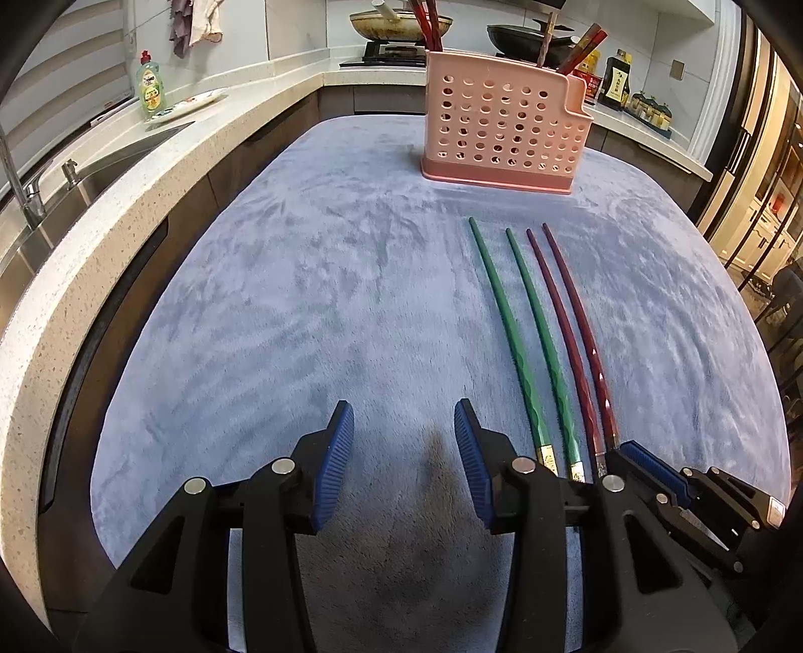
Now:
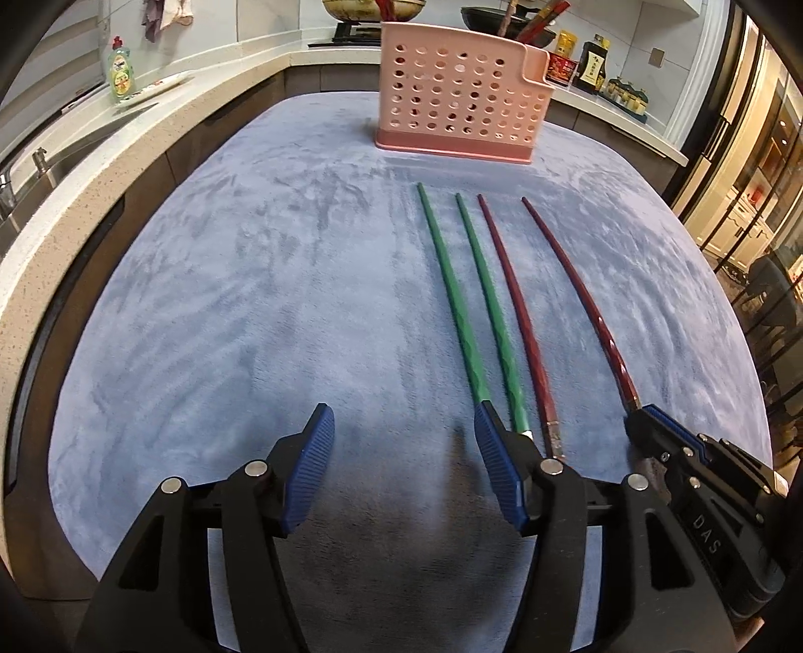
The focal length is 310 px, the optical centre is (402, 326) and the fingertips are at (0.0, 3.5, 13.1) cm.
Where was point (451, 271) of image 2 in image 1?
[509, 310]
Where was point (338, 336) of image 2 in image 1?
[407, 376]
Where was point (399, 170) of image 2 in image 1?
[449, 203]
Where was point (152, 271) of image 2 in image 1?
[205, 299]
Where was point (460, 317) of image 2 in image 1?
[520, 356]
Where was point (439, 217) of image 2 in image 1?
[493, 254]
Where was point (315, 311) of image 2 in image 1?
[383, 350]
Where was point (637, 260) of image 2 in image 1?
[671, 291]
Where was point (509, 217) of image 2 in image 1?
[556, 253]
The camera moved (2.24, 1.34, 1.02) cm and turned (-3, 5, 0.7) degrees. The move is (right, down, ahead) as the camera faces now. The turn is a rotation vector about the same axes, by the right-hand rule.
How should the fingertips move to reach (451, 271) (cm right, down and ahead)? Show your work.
Match in image 1: (509, 310)
Lens distortion: too large to triangulate
Depth by eye ≈ 19.4 cm
Right of the camera = (x - centre x) · depth / focal length = (451 - 402) · 19.4 / 310 = 3.1 cm
Down from the camera = (y - centre y) · depth / focal length = (271 - 326) · 19.4 / 310 = -3.4 cm
From the fingertips = (right, down, depth) - fingertips = (3.1, -3.4, 19.4) - (0.0, 3.5, 13.1) = (3.1, -6.9, 6.3) cm
If I closed now, would that point be between the fingertips? no
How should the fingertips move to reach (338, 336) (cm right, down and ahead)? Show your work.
Match in image 1: (407, 376)
Lens distortion: small
Without the rotation = (407, 376) rotated by (3, -5, -0.7) degrees = (380, 360)
Parallax in x = 380 - 338 = 42 px
Pixels from centre = 380 - 402 = -22 px
Depth = (focal length · move right - pixels from centre · move ahead) / parallax = (310 · 2.24 - (-22) · 1.02) / 42 = (694.4 - (-22.44)) / 42 = 716.84 / 42 = 17.1 cm
Right of the camera = (x - centre x) · depth / focal length = (338 - 402) · 17.1 / 310 = -3.5 cm
Down from the camera = (y - centre y) · depth / focal length = (336 - 326) · 17.1 / 310 = 0.6 cm
From the fingertips = (right, down, depth) - fingertips = (-3.5, 0.6, 17.1) - (0.0, 3.5, 13.1) = (-3.5, -2.9, 4.0) cm
If I closed now, would that point be between the fingertips? no
